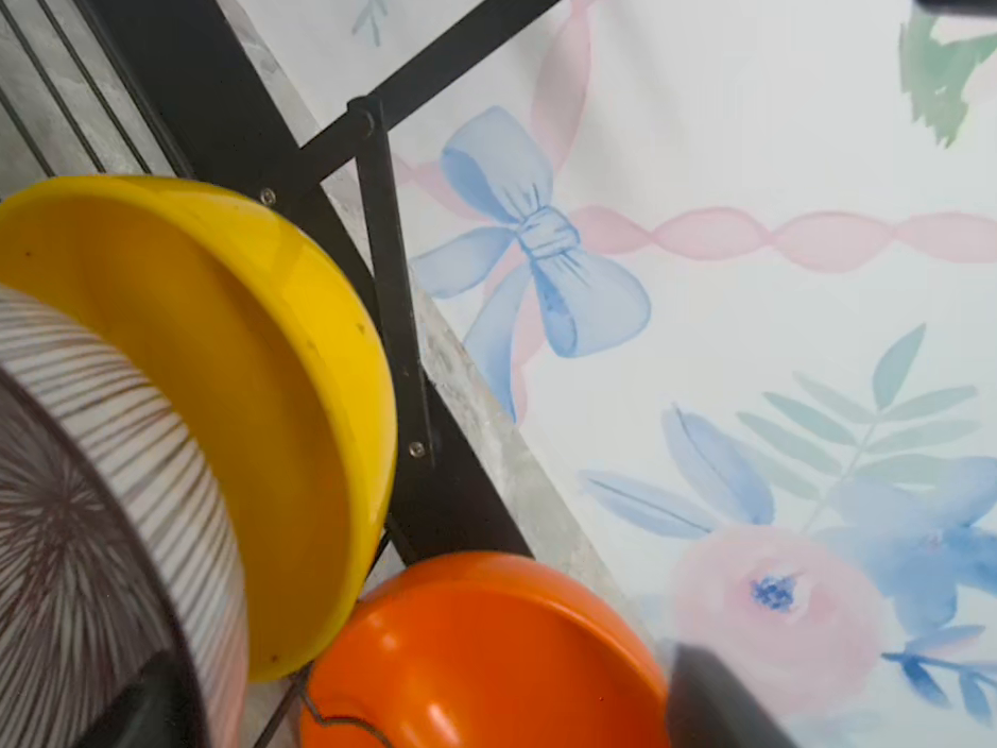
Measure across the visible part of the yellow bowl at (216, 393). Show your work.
True size ≈ 8.8 cm
Edge pixels: (88, 177), (366, 577)
Size in the image = √((366 − 88)² + (577 − 177)²) = 487 px
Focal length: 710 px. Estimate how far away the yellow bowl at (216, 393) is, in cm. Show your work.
Depth = focal length × true size ÷ size in the image = 710 × 8.8 ÷ 487 = 12.8 cm
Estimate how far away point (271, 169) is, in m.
0.23
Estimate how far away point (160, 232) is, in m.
0.13
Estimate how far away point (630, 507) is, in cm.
43.8
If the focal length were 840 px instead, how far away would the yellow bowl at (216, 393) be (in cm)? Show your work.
Depth = focal length × true size ÷ size in the image = 840 × 8.8 ÷ 487 = 15.2 cm
